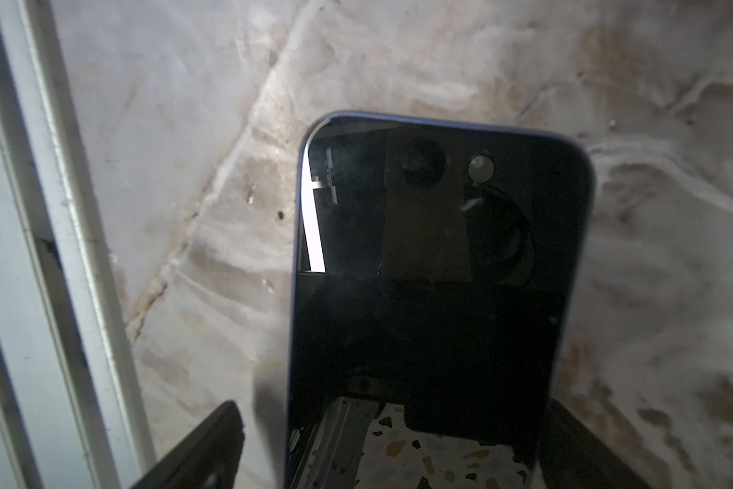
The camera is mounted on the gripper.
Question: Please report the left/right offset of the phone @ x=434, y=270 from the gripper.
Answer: 0.5 in to the right

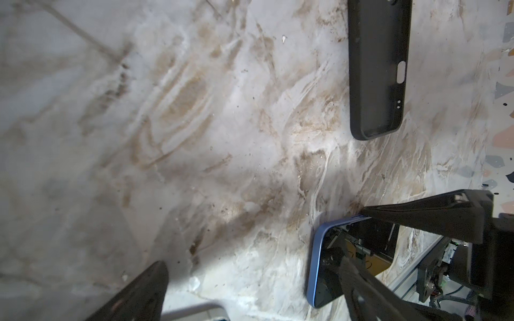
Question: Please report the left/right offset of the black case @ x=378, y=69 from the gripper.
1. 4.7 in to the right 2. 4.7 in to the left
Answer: 1

